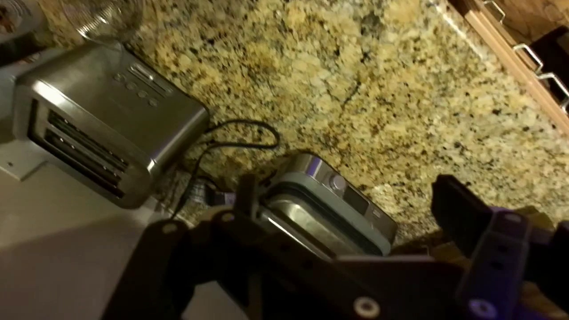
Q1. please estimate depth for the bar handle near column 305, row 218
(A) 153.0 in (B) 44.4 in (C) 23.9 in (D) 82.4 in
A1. (C) 23.9 in

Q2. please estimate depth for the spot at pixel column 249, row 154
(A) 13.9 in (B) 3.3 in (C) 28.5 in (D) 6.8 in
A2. (C) 28.5 in

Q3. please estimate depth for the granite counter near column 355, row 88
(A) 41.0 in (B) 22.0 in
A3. (B) 22.0 in

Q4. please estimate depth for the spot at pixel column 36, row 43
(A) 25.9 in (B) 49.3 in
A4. (A) 25.9 in

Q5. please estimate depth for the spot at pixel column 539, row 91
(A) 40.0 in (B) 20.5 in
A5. (B) 20.5 in

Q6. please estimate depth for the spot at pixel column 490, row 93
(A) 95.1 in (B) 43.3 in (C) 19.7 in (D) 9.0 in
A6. (C) 19.7 in

